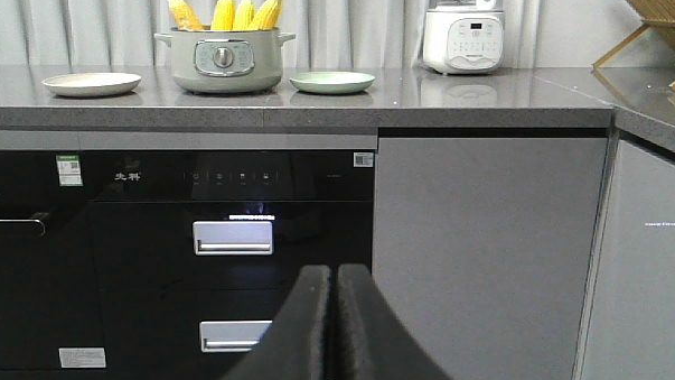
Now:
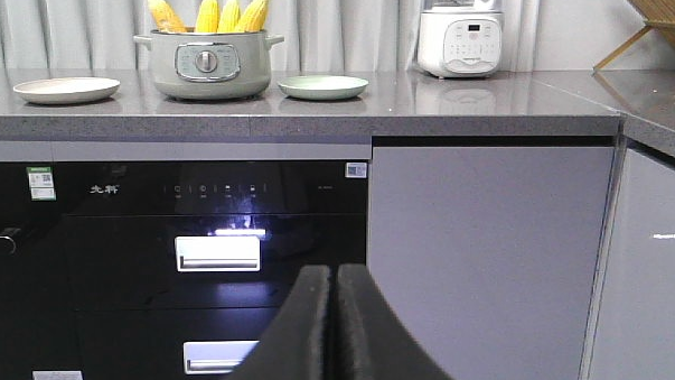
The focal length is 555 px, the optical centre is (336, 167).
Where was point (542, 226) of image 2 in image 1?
[539, 214]
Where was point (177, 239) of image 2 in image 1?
[194, 223]
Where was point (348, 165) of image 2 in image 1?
[355, 154]
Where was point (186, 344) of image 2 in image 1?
[202, 324]
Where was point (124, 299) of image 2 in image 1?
[145, 281]
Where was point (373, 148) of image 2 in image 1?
[379, 139]
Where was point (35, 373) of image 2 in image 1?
[61, 350]
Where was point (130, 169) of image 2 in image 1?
[151, 158]
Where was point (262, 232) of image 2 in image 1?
[274, 218]
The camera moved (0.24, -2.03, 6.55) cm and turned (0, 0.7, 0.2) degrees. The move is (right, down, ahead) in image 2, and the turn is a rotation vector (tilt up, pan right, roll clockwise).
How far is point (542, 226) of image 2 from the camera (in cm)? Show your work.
Same point in image 1: (539, 214)
Lens distortion: small
Without the rotation = (539, 214) rotated by (0, -0.7, -0.2) degrees = (532, 213)
Disparity in y = 213 − 226 = -13 px
Pixels from centre = 213 − 167 = 46 px
Depth = (focal length × move down − pixels from centre × move ahead) / disparity = (555 × (-2.03) − 46 × 6.55) / (-13) = (-1126.65 − 301.3) / (-13) = -1427.95 / (-13) = 109.8 cm
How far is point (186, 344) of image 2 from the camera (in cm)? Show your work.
Same point in image 1: (202, 324)
Lens distortion: small
Without the rotation = (202, 324) rotated by (0, -0.7, -0.2) degrees = (195, 325)
Disparity in y = 325 − 344 = -19 px
Pixels from centre = 325 − 167 = 158 px
Depth = (focal length × move down − pixels from centre × move ahead) / disparity = (555 × (-2.03) − 158 × 6.55) / (-19) = (-1126.65 − 1034.9) / (-19) = -2161.55 / (-19) = 113.8 cm
